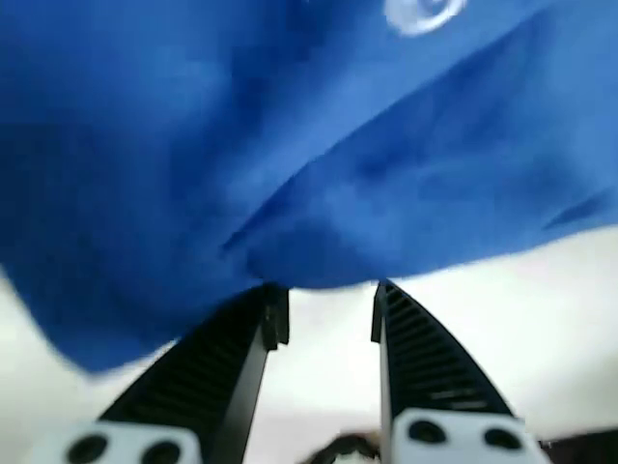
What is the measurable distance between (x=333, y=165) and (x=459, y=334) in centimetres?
8.4

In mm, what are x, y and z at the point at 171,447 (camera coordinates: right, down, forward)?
(-23, 36, 73)

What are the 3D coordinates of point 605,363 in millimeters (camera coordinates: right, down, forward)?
(117, 52, 172)

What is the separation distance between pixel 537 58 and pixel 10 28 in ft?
0.349

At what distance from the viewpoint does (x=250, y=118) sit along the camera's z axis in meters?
0.095

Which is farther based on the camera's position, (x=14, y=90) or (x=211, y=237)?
(x=211, y=237)

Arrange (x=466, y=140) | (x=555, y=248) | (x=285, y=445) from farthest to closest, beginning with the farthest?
1. (x=285, y=445)
2. (x=555, y=248)
3. (x=466, y=140)

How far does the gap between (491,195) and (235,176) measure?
0.211 feet

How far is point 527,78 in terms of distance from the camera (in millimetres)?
97

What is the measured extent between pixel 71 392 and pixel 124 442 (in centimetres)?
9.5

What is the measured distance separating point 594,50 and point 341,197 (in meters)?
0.063

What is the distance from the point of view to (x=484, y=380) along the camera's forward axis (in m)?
0.090

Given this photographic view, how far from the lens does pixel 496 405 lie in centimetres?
8.3

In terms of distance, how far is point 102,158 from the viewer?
9.9cm

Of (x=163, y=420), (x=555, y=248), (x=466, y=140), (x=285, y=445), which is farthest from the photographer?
(x=285, y=445)

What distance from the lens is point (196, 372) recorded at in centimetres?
9.3

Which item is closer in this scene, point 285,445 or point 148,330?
point 148,330

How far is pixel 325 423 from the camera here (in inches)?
7.10

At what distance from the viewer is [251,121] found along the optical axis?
3.73 inches

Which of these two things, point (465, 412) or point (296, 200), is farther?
point (296, 200)

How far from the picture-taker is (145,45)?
8.6cm

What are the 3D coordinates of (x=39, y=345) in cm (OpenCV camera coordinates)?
(-8.3, 3.5, 13.5)

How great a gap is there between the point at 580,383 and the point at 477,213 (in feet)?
0.378
